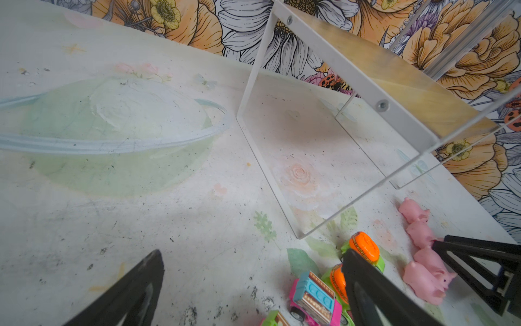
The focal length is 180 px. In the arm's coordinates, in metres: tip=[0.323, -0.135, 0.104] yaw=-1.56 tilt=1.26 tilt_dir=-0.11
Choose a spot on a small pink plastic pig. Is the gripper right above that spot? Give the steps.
Small pink plastic pig: at (411, 211)
Going straight down, the gripper lands at: (213, 297)
Error right in the picture ≈ 0.324 m
Error up in the picture ≈ 0.128 m
Picture right, in the arm's axes = (cos(yaw), sin(yaw)) = (cos(-1.56), sin(-1.56)) = (0.011, -1.000)
Picture up, in the arm's axes = (-sin(yaw), cos(yaw)) = (1.000, 0.011)
Move = error right × picture right + error up × picture up = 0.324 × (0.011, -1.000) + 0.128 × (1.000, 0.011) = (0.132, -0.323) m
Goal = tip + move = (0.323, -0.135) + (0.132, -0.323) = (0.455, -0.458) m
Distance to move = √(0.132² + (-0.323)²) = 0.349 m
Lined up (within 0.02 m)? 0.349 ≥ 0.02, so no
